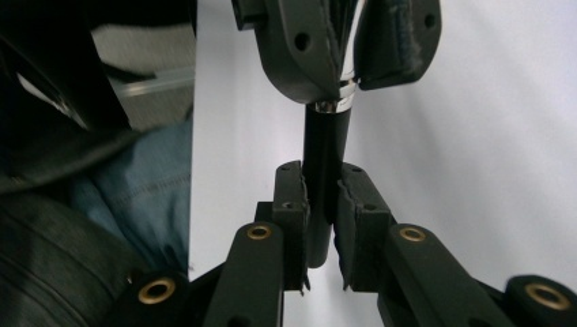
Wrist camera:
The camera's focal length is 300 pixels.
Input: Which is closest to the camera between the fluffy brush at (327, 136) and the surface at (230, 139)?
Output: The fluffy brush at (327, 136).
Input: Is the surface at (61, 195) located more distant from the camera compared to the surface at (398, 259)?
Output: Yes.
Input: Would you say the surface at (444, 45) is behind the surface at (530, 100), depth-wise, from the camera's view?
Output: Yes.
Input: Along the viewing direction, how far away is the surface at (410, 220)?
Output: About 5.9in.
